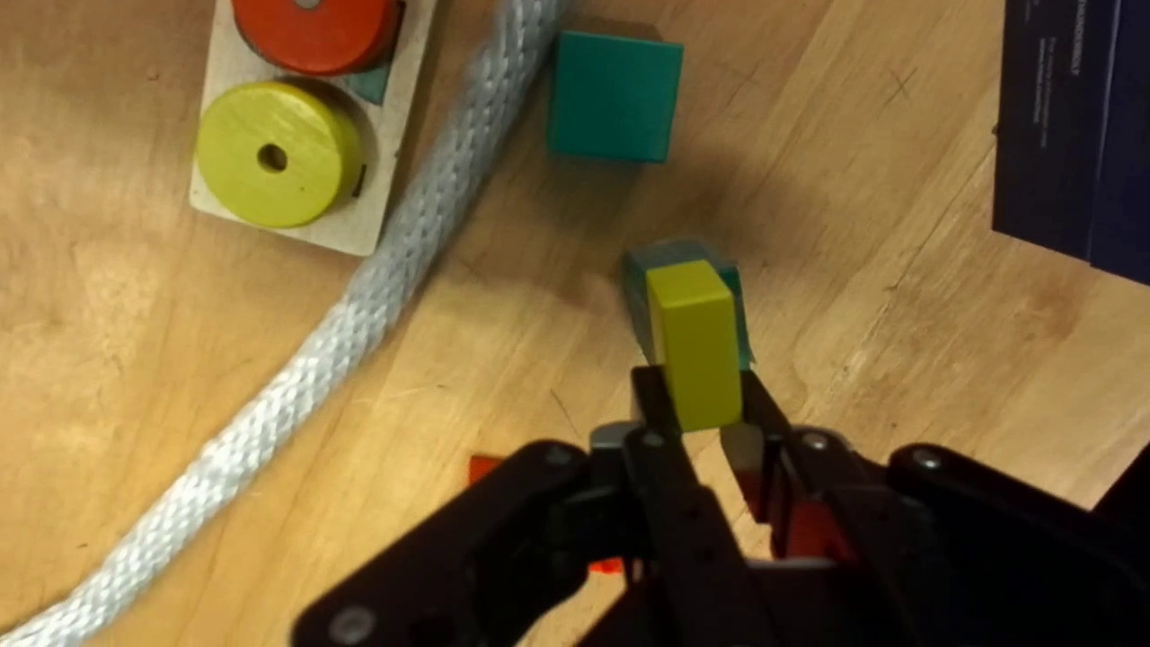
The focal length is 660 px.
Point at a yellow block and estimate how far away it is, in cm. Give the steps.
Position in the image: (688, 293)
Endpoints: (687, 263), (705, 428)
Size in pixels = √((705 - 687)² + (428 - 263)²) = 166 px
Real size ≈ 4.0 cm
Distance = focal length × real size / size in pixels = 660 × 4.0 / 166 = 15.9 cm
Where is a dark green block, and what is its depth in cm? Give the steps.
Position in the image: (616, 73)
Endpoints: (553, 90), (674, 105)
Size in pixels = √((674 - 553)² + (105 - 90)²) = 122 px
Real size ≈ 3.4 cm
Distance = focal length × real size / size in pixels = 660 × 3.4 / 122 = 18.4 cm
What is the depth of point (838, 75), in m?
0.208
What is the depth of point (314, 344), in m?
0.210
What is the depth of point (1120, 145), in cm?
17.7
